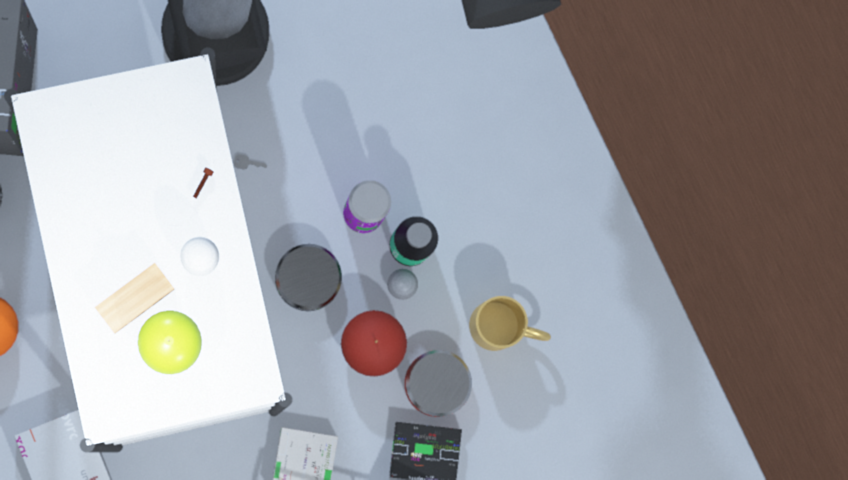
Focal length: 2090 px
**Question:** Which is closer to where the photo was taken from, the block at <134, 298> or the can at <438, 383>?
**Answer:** The block.

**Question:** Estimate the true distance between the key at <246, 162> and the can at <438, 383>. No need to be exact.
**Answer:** 0.4 meters.

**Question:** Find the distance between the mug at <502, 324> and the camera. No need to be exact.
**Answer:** 2.7 meters.

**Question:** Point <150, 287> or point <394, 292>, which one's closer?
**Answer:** Point <150, 287>.

